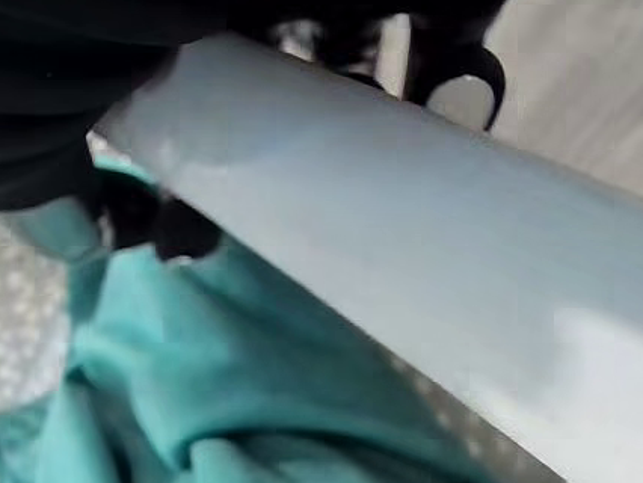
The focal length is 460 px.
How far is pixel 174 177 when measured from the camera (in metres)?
0.07

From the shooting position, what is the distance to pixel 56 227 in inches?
3.18

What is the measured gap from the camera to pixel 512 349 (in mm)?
50

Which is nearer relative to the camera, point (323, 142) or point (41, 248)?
point (323, 142)

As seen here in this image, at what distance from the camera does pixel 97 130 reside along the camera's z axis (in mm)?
81

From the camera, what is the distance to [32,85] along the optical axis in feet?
0.17

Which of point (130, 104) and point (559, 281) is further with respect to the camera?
point (130, 104)

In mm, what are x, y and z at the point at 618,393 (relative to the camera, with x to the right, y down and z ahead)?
(30, 15, 47)

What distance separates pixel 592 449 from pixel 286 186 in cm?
4.6

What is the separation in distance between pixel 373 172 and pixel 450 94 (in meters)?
0.04

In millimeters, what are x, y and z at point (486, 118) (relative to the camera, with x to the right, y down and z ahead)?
(36, -27, 101)

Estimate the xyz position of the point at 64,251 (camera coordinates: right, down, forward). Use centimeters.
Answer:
(-4.9, 0.2, 8.5)

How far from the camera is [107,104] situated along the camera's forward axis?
0.214 feet

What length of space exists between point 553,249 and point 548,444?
2.2 cm

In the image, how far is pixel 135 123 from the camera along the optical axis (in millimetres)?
78

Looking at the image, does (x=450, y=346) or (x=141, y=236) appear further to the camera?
(x=141, y=236)

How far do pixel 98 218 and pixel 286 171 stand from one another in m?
0.04

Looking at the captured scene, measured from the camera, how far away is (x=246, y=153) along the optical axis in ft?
0.21

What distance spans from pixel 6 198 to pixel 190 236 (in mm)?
30

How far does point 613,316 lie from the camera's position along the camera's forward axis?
1.80 inches
